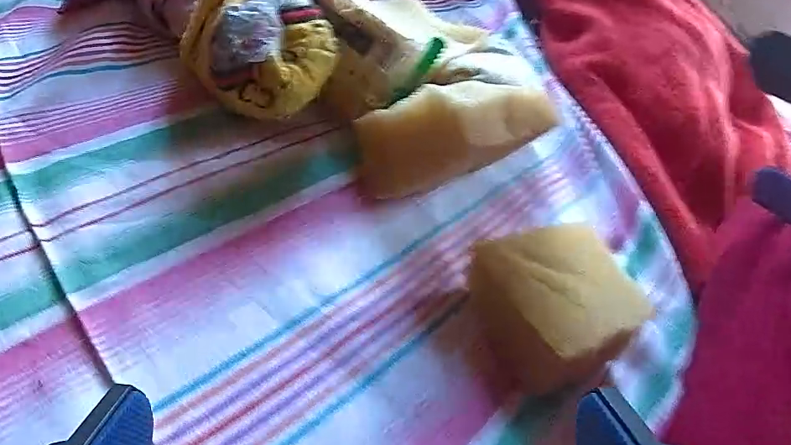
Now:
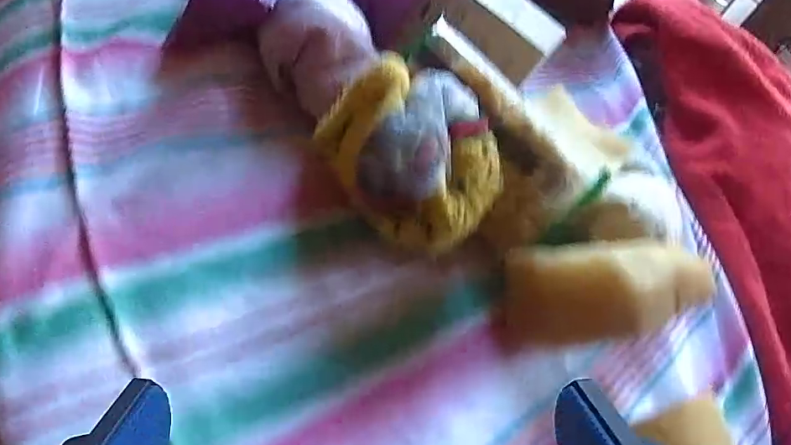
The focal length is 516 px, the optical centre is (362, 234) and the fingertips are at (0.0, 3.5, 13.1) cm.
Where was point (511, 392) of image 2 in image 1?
[373, 235]
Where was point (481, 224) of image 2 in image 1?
[322, 92]
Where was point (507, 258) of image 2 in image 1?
[356, 122]
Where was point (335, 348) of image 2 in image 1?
[203, 203]
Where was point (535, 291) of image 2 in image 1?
[380, 141]
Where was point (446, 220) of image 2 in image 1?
[282, 84]
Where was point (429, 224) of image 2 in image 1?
[269, 90]
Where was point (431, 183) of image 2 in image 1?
[263, 53]
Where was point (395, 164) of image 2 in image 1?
[234, 47]
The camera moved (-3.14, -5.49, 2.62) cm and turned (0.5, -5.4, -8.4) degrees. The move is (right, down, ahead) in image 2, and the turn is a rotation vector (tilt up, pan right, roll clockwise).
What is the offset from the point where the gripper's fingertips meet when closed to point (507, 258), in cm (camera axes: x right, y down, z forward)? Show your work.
Match in image 1: (356, 122)
Lens distortion: small
With the camera's turn undone = (356, 122) rotated by (-0.5, 5.4, 8.4) degrees = (421, 130)
Disparity in y = 130 − 258 = -128 px
Pixels from centre = 130 − 234 = -104 px
Depth = (focal length × move down − pixels from centre × move ahead) / disparity = (516 × (-5.49) − (-104) × 2.62) / (-128) = (-2832.84 − (-272.48)) / (-128) = -2560.36 / (-128) = 20.0 cm
Right of the camera ≈ 5.8 cm
Down from the camera ≈ 0.9 cm
From the fingertips = (right, down, depth) − fingertips = (5.8, 0.9, 20.0) − (0.0, 3.5, 13.1) = (5.8, -2.6, 6.9) cm
Between the fingers? no
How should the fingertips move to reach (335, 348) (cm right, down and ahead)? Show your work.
Match in image 1: (203, 203)
Lens distortion: small
With the camera's turn undone = (203, 203) rotated by (-0.5, 5.4, 8.4) degrees = (261, 189)
Disparity in y = 189 − 348 = -159 px
Pixels from centre = 189 − 234 = -45 px
Depth = (focal length × move down − pixels from centre × move ahead) / disparity = (516 × (-5.49) − (-45) × 2.62) / (-159) = (-2832.84 − (-117.9)) / (-159) = -2714.94 / (-159) = 17.1 cm
Right of the camera = (x − centre x) × depth / focal length = (335 − 362) × 17.1 / 516 = -0.9 cm
Down from the camera = (y − centre y) × depth / focal length = (348 − 234) × 17.1 / 516 = 3.8 cm
From the fingertips = (right, down, depth) − fingertips = (-0.9, 3.8, 17.1) − (0.0, 3.5, 13.1) = (-0.9, 0.3, 4.0) cm
Between the fingers? no
